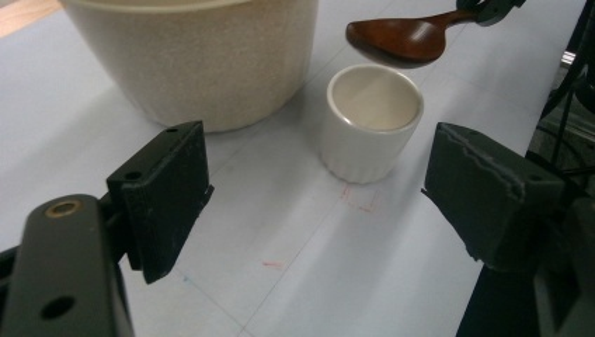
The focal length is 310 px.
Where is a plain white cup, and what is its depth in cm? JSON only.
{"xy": [372, 115], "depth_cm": 24.1}
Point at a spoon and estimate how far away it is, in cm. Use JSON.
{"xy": [407, 40], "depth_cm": 17.1}
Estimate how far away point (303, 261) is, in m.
0.209
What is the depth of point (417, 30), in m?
0.172
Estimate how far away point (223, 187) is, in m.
0.238
